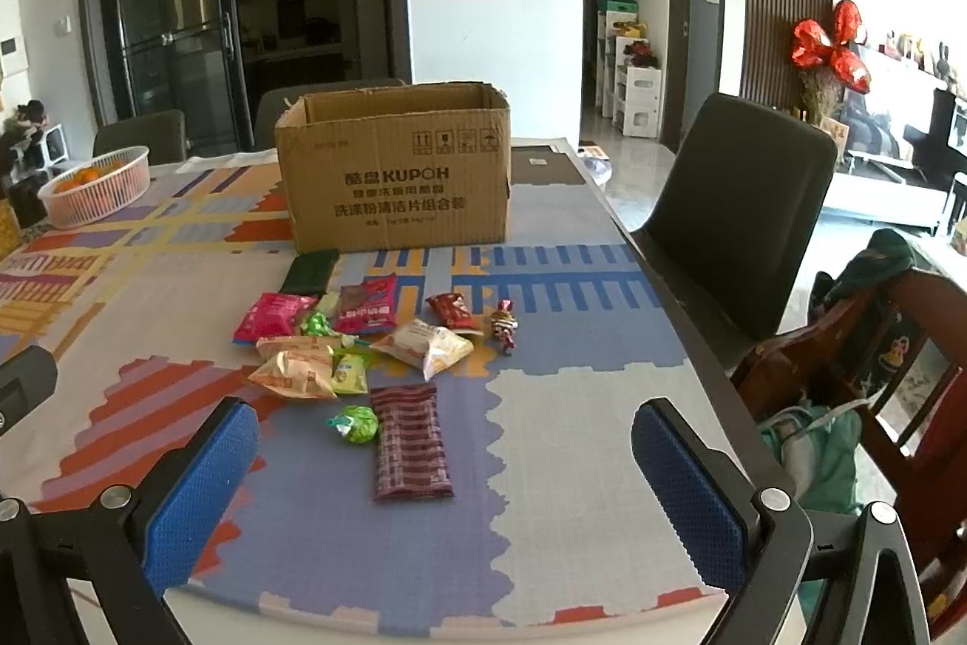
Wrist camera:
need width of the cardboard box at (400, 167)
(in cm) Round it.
23cm
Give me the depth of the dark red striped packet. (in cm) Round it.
26cm
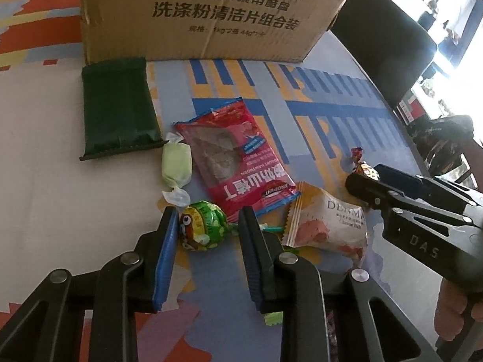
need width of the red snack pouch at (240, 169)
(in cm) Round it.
5cm
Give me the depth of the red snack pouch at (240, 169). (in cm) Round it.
14cm
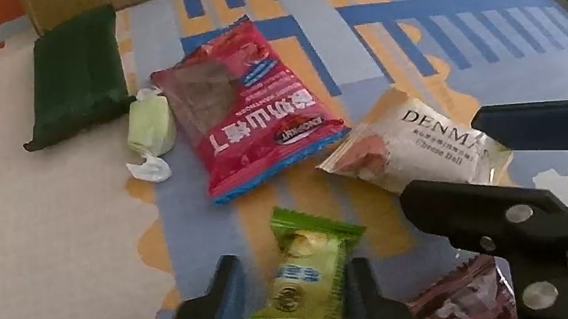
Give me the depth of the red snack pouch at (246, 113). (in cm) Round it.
15cm
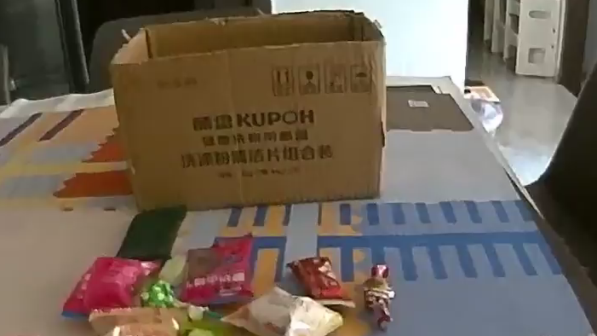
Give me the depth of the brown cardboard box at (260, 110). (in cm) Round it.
43cm
